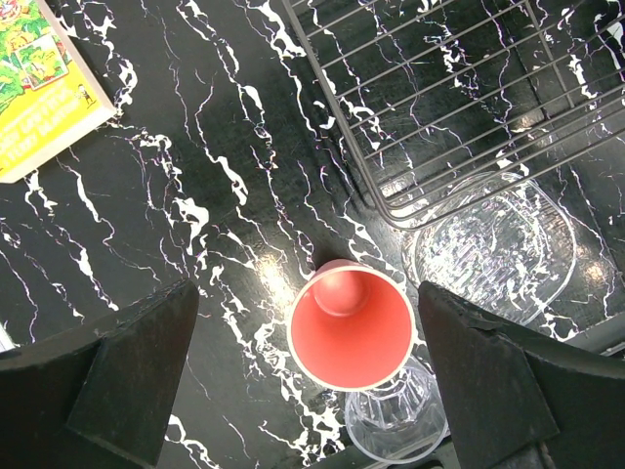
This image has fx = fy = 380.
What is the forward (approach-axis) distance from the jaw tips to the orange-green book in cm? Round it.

24

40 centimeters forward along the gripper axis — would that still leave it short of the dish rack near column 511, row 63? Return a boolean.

False

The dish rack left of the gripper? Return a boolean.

False

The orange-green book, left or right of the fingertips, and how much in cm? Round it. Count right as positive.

-24

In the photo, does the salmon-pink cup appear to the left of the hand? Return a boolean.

False

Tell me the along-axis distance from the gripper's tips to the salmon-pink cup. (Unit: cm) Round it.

7

